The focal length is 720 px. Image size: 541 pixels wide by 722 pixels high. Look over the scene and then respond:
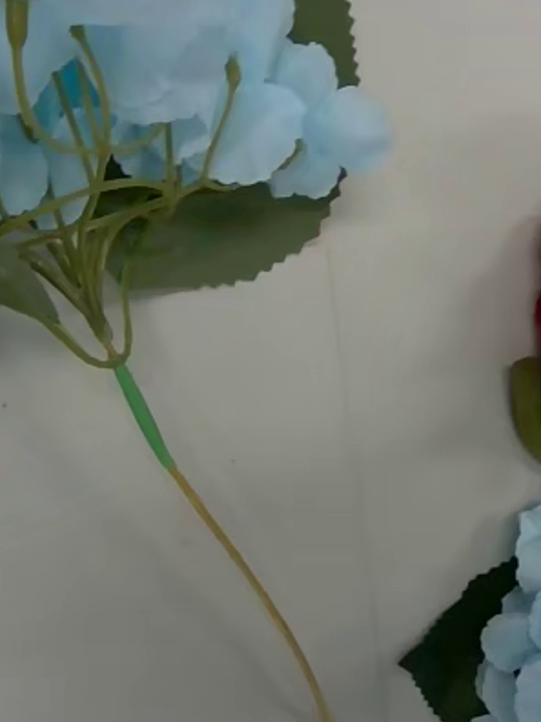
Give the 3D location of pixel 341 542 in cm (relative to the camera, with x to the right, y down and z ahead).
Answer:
(2.6, 6.6, 26.1)

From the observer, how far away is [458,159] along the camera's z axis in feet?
0.852

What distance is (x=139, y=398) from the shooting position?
0.730 feet

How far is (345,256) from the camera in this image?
24.6 cm

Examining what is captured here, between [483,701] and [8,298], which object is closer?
[8,298]

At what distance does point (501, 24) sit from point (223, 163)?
14.2 cm

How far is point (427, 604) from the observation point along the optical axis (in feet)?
0.922

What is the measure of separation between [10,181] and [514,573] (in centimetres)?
24.6

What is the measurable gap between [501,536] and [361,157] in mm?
172

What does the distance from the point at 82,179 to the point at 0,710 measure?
0.160 m

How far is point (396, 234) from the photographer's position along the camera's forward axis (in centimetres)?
25.3

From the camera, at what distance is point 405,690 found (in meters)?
0.283

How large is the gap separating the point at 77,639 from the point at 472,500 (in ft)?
0.510

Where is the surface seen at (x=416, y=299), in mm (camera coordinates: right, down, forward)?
(54, -23, 260)

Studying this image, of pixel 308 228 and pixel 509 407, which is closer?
pixel 308 228

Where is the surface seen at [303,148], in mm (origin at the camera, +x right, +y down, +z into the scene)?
(10, -60, 203)

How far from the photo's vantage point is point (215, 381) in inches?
9.22

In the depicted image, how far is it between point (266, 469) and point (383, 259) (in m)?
0.084

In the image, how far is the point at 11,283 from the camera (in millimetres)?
167

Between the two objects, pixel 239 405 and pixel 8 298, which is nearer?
pixel 8 298

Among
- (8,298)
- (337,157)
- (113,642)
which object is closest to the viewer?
(8,298)

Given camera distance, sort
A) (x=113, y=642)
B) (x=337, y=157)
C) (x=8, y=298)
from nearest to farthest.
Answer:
(x=8, y=298) → (x=337, y=157) → (x=113, y=642)

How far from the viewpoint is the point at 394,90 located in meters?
0.246
